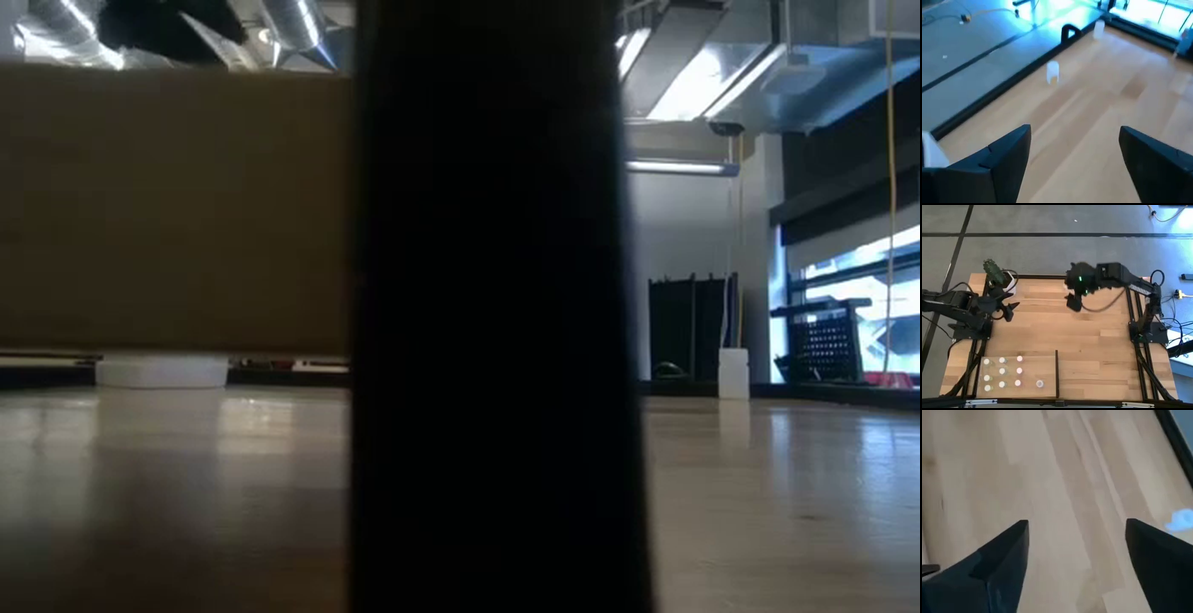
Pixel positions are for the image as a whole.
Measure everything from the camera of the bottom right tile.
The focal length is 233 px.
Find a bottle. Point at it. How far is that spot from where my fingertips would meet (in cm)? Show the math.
Where the fingertips would meet: pixel (1079, 529), depth ≈ 10.9 cm
Bottle: pixel (1184, 519), depth ≈ 38.4 cm
Forward = object depth - fingertip depth = 38.4 - 10.9 = 27.5 cm
Right of the fingertips ≈ 20.2 cm
Down from the fingertips ≈ 3.1 cm
Straight-line distance = sqrt(forward^2 + right^2 + down^2) = sqrt(27.5^2 + 20.2^2 + 3.1^2) = 34.3 cm
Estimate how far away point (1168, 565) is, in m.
0.07
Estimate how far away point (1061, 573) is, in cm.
41.4
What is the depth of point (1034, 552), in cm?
42.5
